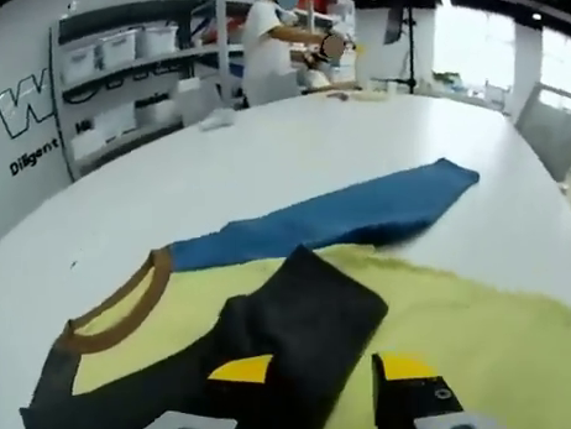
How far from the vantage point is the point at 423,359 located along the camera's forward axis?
0.122 meters

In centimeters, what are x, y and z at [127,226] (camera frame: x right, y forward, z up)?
(-22.2, 32.0, -1.2)

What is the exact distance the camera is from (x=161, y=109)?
190.5cm

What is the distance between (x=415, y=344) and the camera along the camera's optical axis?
0.132 metres

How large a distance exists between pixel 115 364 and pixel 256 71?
154.7cm

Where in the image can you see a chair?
[548, 126]

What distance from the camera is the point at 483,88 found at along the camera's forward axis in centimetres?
352.9

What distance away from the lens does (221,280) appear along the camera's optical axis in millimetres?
207

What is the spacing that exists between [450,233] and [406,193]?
0.088 m

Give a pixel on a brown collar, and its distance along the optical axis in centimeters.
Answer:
[115,312], 18.3 centimeters

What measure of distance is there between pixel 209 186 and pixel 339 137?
0.999 ft

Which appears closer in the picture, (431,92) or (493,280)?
(493,280)

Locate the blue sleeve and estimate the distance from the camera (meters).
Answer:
(344,213), 0.273 meters

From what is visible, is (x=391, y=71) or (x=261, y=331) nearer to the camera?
(x=261, y=331)

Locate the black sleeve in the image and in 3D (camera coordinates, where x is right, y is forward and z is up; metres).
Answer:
(294, 324), at (0.005, 0.154, -0.069)

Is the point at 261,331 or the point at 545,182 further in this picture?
the point at 545,182

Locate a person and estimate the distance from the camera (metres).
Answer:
[270,35], 1.227 metres

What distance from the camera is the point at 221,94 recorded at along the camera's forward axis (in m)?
2.225

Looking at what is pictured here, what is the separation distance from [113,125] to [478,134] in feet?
7.623

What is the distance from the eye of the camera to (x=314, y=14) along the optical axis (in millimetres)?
2849

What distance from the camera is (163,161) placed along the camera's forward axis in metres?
0.581

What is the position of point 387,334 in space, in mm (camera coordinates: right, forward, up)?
(63, 144, -75)
